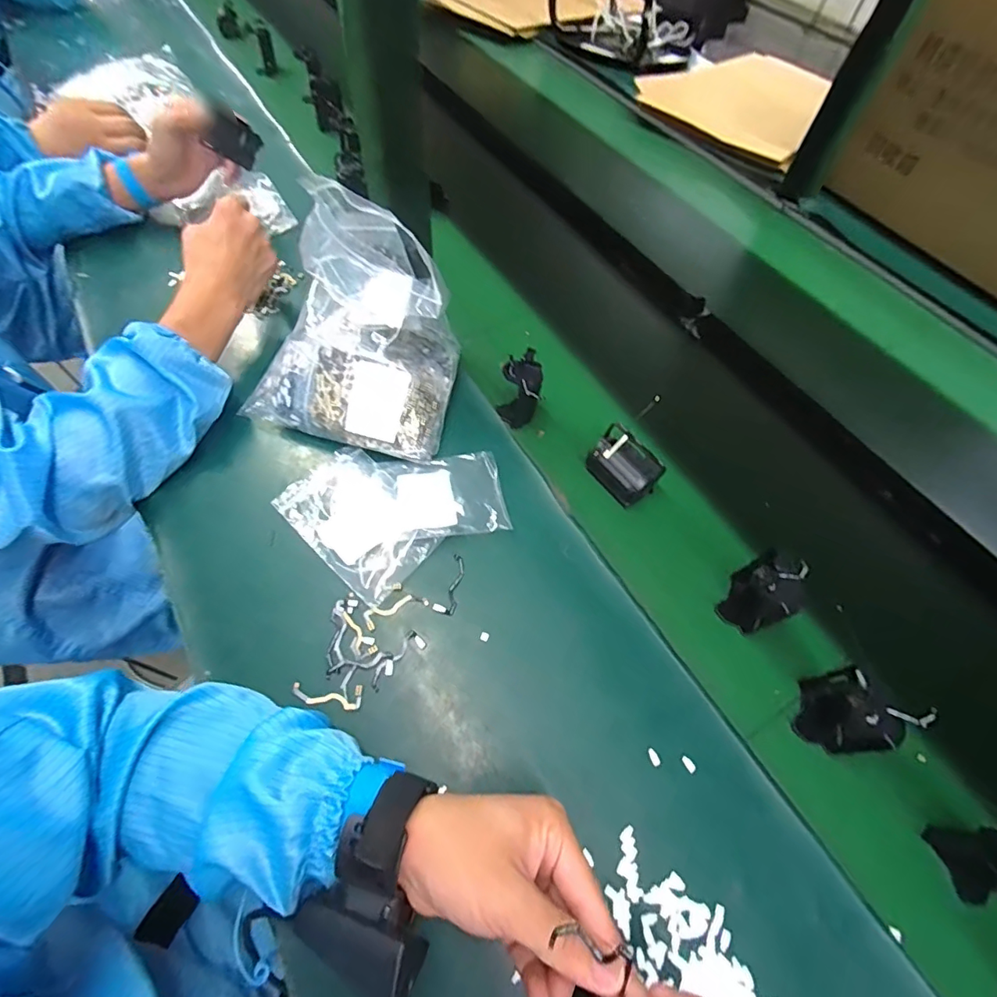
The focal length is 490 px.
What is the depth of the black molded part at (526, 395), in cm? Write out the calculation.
Edge pixels: (528, 348), (516, 429)
True span ≈ 8.7 cm
Apparent span = √((528 − 516)² + (429 − 348)²) = 82 px
Distance from the camera = focal length × true span / apparent span = 490 × 8.7 / 82 = 52.0 cm
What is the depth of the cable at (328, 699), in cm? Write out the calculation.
Edge pixels: (294, 695), (362, 696)
True span ≈ 5.3 cm
Apparent span = √((362 − 294)² + (696 − 695)²) = 68 px
Distance from the camera = focal length × true span / apparent span = 490 × 5.3 / 68 = 38.2 cm
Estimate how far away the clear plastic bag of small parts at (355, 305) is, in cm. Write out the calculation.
Edge pixels: (388, 210), (323, 440)
True span ≈ 23.1 cm
Apparent span = √((388 − 323)² + (440 − 210)²) = 239 px
Distance from the camera = focal length × true span / apparent span = 490 × 23.1 / 239 = 47.4 cm
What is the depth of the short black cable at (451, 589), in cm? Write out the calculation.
Edge pixels: (461, 555), (438, 613)
True span ≈ 5.5 cm
Apparent span = √((461 − 438)² + (613 − 555)²) = 62 px
Distance from the camera = focal length × true span / apparent span = 490 × 5.5 / 62 = 43.5 cm
